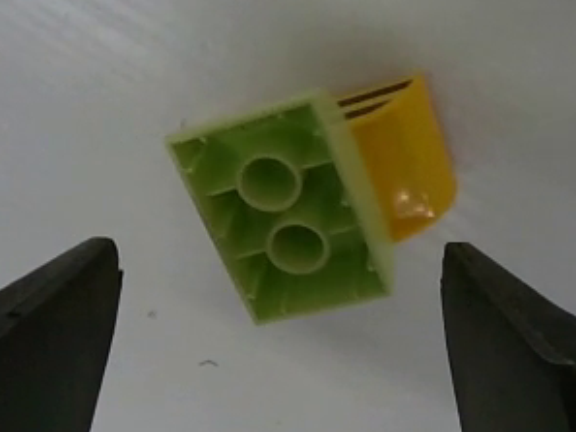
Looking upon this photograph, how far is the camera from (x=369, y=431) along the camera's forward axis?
23.9 centimetres

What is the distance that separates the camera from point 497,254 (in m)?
0.198

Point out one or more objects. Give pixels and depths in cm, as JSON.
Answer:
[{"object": "yellow-orange brick", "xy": [402, 155], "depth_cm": 16.5}, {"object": "lime green brick", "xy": [289, 208], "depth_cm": 15.5}]

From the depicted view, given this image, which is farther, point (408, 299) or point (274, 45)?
point (408, 299)

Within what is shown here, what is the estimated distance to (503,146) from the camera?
182 millimetres

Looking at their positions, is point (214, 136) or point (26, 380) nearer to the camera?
point (26, 380)

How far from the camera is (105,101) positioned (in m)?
0.191

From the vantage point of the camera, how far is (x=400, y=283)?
0.682ft

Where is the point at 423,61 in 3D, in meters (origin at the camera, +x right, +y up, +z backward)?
(0.031, 0.036, -0.173)

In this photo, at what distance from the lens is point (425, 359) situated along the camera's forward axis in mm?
221

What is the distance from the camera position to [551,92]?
0.568 feet

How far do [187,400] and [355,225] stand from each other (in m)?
0.115

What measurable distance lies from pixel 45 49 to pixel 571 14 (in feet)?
0.407

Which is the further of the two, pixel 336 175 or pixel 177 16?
pixel 177 16

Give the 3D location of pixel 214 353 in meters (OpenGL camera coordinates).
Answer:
(-0.022, -0.041, -0.231)

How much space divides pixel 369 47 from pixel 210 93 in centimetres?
4.1

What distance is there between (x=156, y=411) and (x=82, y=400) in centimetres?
12.4

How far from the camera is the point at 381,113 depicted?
16.1cm
